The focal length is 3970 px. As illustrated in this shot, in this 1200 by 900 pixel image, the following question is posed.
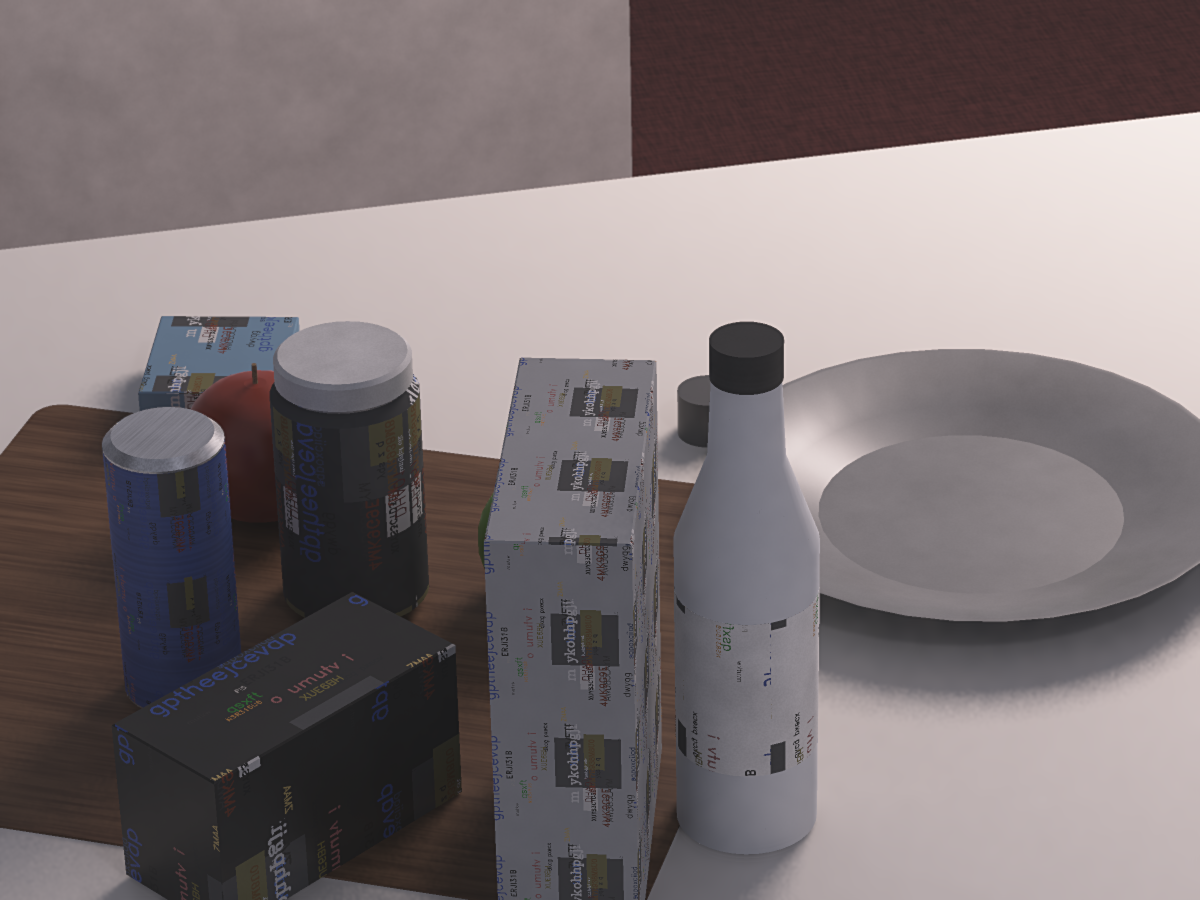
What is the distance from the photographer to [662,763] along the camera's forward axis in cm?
173.3

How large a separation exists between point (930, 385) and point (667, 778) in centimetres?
34.3

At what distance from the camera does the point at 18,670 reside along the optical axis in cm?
180.6

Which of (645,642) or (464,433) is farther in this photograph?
(464,433)

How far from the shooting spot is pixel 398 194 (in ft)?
11.584

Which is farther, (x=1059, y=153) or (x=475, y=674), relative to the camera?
(x=1059, y=153)

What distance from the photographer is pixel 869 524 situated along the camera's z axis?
189.3 centimetres

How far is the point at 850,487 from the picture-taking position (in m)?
1.923

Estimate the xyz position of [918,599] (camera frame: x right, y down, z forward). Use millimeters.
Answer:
(146, 69, 1824)

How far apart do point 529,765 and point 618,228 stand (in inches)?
25.66

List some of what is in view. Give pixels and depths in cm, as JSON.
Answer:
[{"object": "can", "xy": [170, 548], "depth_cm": 172.0}, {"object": "jar", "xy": [349, 468], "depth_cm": 177.8}]

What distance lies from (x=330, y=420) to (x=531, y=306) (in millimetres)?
347

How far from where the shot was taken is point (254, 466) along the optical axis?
1.871m

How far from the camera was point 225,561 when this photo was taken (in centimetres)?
174.2

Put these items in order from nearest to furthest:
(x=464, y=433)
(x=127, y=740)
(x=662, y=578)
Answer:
1. (x=127, y=740)
2. (x=662, y=578)
3. (x=464, y=433)

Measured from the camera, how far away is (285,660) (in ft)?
5.474

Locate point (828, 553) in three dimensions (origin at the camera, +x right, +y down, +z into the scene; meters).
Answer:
(0.107, 0.049, 1.867)

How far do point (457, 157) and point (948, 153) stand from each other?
4.336 ft
